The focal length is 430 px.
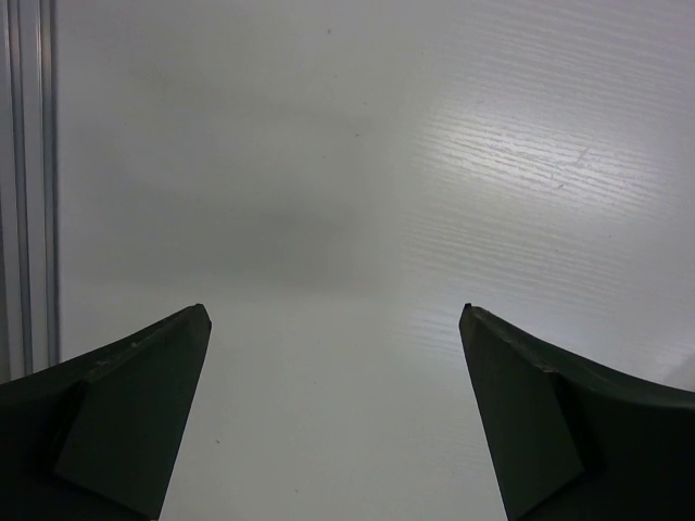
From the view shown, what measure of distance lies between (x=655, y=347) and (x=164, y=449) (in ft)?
0.95

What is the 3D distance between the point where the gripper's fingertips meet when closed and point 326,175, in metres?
0.11

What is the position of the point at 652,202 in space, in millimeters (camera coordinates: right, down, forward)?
(171, -33, 239)

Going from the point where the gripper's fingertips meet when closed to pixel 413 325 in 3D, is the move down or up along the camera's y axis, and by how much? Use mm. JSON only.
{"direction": "down", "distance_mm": 22}

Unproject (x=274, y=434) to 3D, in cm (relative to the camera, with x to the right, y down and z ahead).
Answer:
(-5.4, 12.2, 29.8)

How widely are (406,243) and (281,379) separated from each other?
0.12 metres

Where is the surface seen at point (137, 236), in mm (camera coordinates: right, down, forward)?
(-127, -15, 251)

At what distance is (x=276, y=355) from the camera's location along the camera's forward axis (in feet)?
0.91

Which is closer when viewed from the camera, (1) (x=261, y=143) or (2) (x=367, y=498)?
(1) (x=261, y=143)

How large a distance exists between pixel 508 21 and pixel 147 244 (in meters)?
0.23

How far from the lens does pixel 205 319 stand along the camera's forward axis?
14.7 cm

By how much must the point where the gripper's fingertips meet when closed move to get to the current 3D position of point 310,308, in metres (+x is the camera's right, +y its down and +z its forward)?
(-0.019, 0.011, 0.116)

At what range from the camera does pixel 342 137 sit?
230mm

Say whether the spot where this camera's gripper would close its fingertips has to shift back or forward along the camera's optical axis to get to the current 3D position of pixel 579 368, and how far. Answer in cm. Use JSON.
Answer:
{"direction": "back", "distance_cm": 6.2}

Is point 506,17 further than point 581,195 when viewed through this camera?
No

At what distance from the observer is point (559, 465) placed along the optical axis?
7.9 centimetres

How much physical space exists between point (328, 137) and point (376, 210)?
0.05m

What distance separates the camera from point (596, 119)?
0.739 feet

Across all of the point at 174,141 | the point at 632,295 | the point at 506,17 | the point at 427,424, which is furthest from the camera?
the point at 427,424

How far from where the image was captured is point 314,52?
216mm

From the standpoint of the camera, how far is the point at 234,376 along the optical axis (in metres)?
0.28

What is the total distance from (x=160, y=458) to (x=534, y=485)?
9.2cm

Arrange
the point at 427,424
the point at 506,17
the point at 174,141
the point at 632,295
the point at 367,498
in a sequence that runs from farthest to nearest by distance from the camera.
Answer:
the point at 367,498, the point at 427,424, the point at 632,295, the point at 174,141, the point at 506,17

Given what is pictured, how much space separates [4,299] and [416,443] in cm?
28.8

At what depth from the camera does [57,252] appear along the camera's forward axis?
0.26m

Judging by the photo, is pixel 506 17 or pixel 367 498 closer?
pixel 506 17

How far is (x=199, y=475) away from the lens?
312mm
